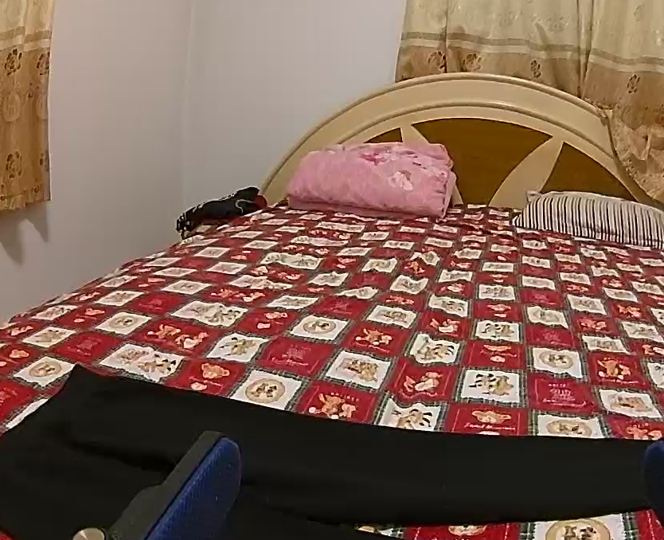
The surface at <653, 45> appears at a camera distance of 1.46 meters.
From the viewpoint of this photo, the surface at <263, 29> is 2.15 meters away.
The surface at <585, 268> is at a depth of 1.11 meters.
In this image, the depth of the surface at <42, 135> is roughly 1.50 meters.
From the lens, the surface at <279, 188> is about 2.22 meters away.
The surface at <495, 94> lies at roughly 1.80 meters from the camera.
From where the picture was taken, the surface at <407, 295> is about 0.87 meters away.
The surface at <42, 135> and the surface at <263, 29> are 1.16 meters apart.
